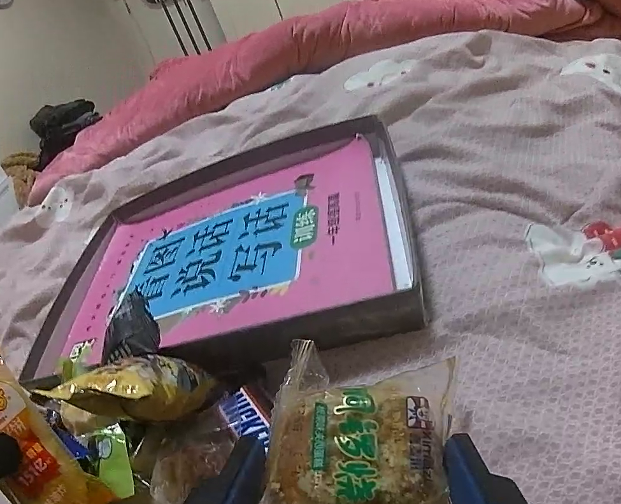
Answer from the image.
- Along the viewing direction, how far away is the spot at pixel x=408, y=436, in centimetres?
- Somewhere near 9.8 cm.
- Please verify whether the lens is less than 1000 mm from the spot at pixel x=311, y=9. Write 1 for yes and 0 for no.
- 0
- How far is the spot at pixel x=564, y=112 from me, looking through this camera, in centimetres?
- Somewhere near 26.4 cm.
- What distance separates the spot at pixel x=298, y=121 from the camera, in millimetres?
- Looks like 412 mm.
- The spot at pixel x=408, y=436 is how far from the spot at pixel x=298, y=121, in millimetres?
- Around 372 mm, point to point.
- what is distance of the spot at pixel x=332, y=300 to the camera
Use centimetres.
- 21.6 cm from the camera.
